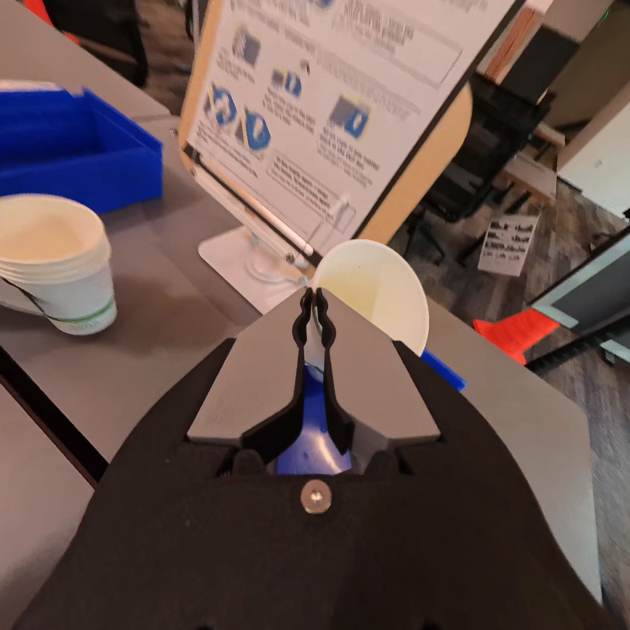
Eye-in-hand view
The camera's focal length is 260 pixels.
**Question:** Report the depth value at the single white cup at (375, 289). No need to be exact.
**Answer:** Around 7 inches

**Question:** From this vantage point, how far off is pixel (81, 300)? No need to be exact.
**Answer:** Around 11 inches

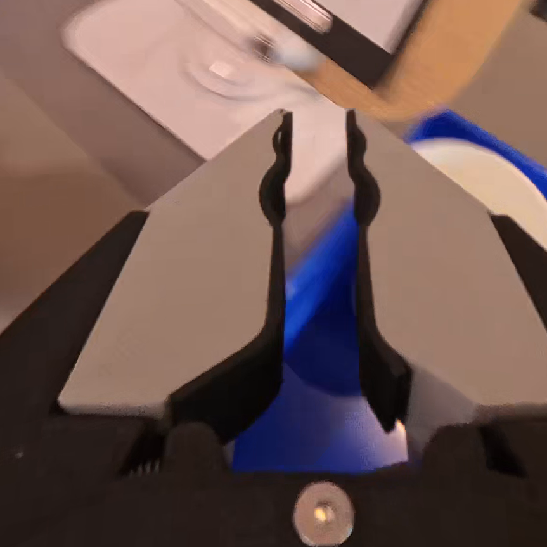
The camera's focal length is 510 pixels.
**Question:** Report the depth value at pixel (401, 298). No need to be exact.
**Answer:** Around 3 inches

**Question:** From this vantage point, how far off is pixel (481, 41)? No need to be exact.
**Answer:** Around 6 inches

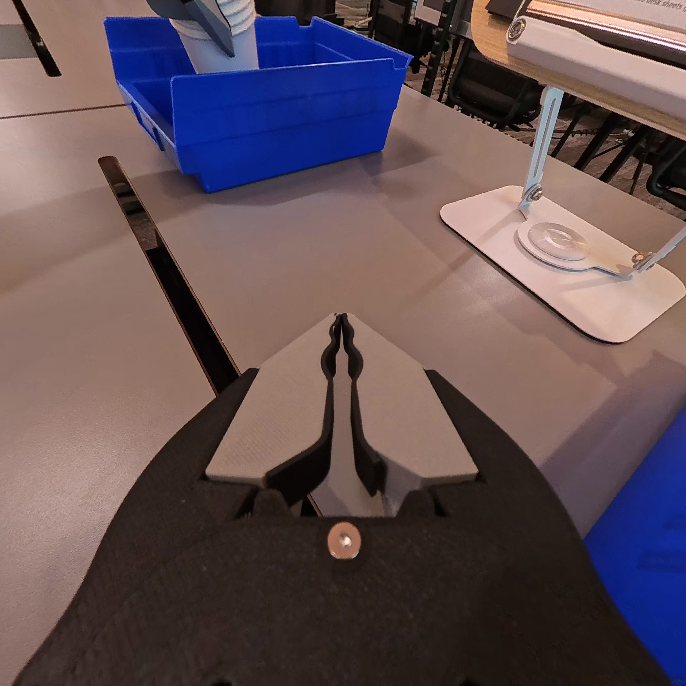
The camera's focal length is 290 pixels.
**Question:** Report the depth value at the bin at (259, 111). No need to be exact.
**Answer:** Around 11 inches

**Question:** From this vantage point, how far off is pixel (26, 354)? No need to be exact.
**Answer:** Around 8 inches

